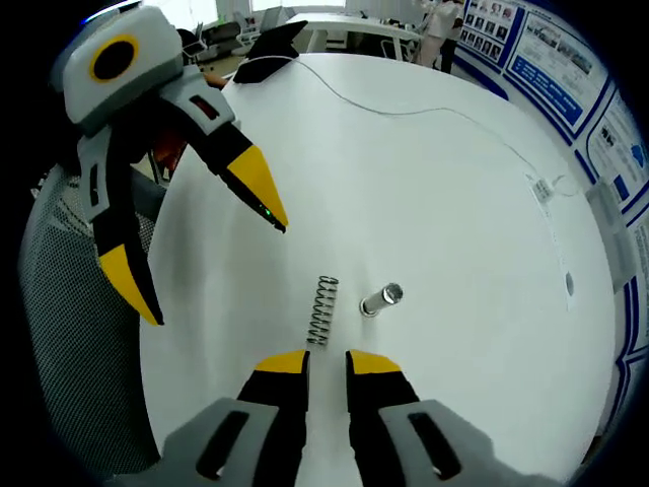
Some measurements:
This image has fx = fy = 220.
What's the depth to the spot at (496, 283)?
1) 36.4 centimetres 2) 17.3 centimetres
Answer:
2
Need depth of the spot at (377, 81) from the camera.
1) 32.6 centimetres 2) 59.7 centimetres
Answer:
1
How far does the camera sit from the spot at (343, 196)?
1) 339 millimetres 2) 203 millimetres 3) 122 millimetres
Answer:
2
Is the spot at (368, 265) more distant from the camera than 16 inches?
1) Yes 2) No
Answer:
2
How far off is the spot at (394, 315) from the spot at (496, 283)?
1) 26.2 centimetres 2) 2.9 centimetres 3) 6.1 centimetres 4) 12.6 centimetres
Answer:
4
